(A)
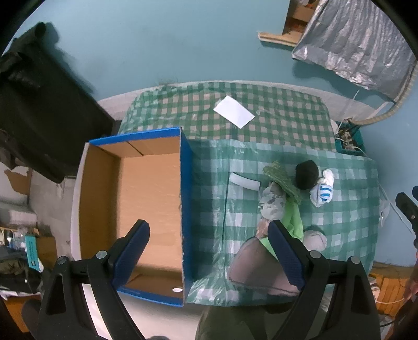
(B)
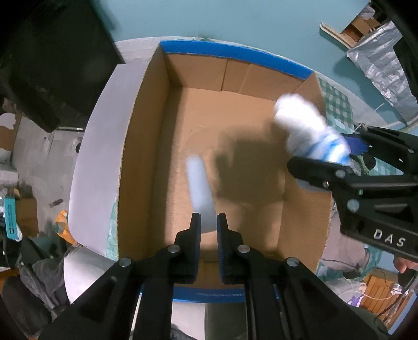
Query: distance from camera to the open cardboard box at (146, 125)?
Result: 185 mm
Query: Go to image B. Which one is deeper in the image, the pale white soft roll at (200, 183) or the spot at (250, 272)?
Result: The pale white soft roll at (200, 183)
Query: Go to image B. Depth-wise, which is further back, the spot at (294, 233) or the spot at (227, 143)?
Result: The spot at (227, 143)
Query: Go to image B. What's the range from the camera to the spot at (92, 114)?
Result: 241 mm
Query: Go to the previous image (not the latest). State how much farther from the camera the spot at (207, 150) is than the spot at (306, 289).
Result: 324 mm
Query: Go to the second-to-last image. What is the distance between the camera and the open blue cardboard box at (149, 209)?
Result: 346 mm
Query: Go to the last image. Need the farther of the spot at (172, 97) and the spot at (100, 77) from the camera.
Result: The spot at (100, 77)
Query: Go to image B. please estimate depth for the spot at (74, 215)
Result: 222 mm
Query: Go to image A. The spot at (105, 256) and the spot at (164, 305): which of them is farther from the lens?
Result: The spot at (164, 305)
